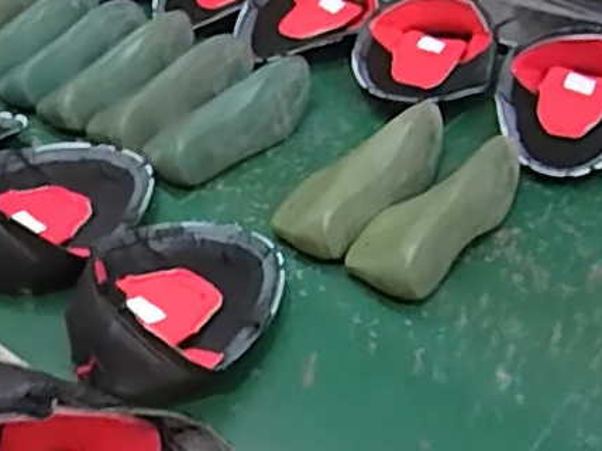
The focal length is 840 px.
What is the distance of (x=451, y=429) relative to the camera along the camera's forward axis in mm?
707

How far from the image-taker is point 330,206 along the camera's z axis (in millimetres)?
875

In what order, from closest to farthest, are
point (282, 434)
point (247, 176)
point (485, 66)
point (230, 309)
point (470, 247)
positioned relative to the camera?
point (282, 434) < point (230, 309) < point (470, 247) < point (247, 176) < point (485, 66)

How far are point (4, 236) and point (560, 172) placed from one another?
0.609m

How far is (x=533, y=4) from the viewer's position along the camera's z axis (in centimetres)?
132.8

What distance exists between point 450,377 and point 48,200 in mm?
471

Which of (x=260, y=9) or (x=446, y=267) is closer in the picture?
(x=446, y=267)

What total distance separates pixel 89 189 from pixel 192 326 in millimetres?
293

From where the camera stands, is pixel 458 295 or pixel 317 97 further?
pixel 317 97

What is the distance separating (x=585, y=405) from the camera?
72.7 cm

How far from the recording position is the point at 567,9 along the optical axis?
51.72 inches

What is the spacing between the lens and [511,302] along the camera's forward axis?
840mm

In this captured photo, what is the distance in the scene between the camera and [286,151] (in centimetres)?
105.4

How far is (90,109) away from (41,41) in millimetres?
188

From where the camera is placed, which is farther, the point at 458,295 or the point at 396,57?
the point at 396,57

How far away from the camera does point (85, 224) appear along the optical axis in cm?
93.1

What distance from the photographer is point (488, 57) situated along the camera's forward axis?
3.748 feet

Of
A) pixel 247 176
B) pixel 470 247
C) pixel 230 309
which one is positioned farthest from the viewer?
pixel 247 176

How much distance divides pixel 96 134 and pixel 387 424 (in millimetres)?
538

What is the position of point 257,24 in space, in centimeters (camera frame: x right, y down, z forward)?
(-6.6, -30.4, 127.3)

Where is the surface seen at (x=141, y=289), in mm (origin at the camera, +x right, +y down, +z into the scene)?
(-151, 61, 795)

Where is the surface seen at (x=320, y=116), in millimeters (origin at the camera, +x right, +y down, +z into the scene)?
(26, -142, 1097)

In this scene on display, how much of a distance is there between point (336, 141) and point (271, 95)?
0.103 meters
